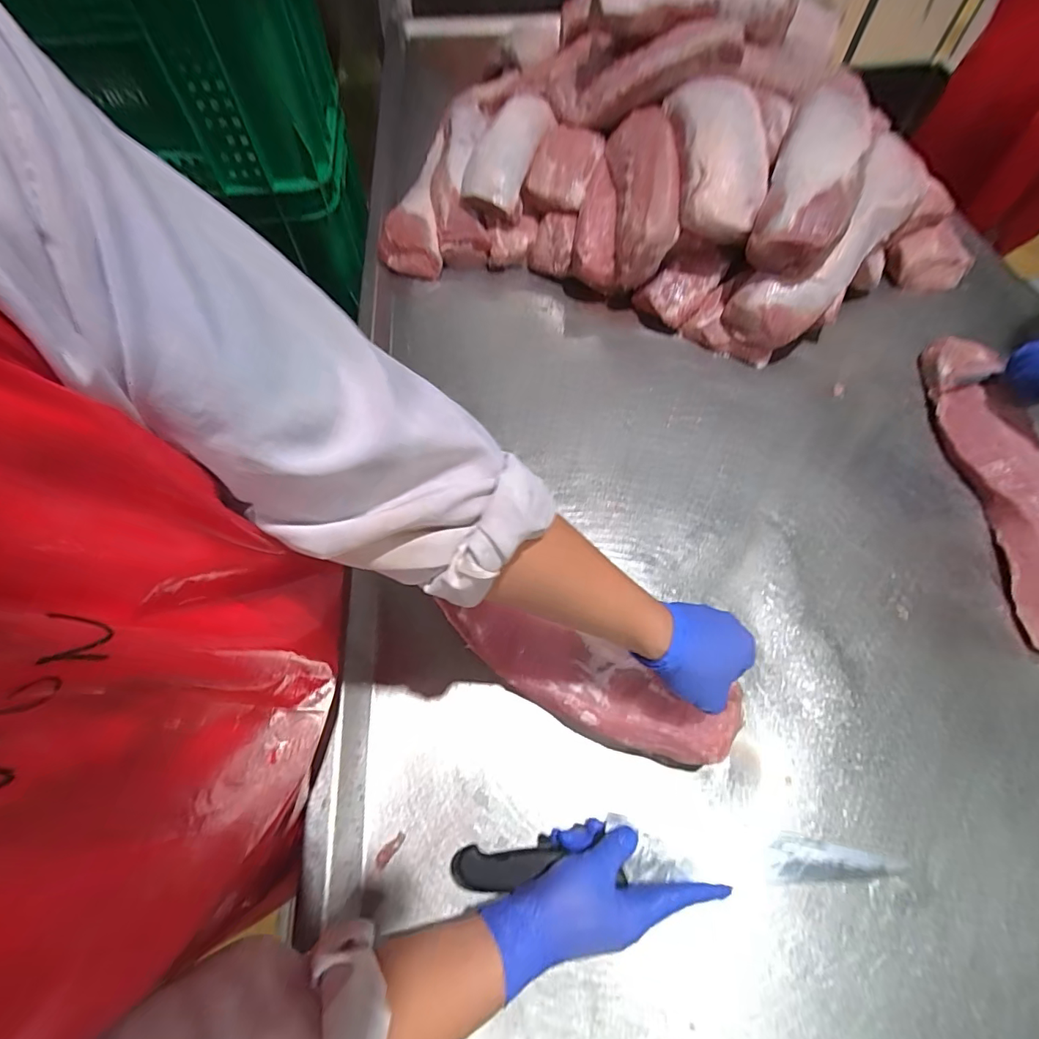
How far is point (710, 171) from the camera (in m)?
0.705
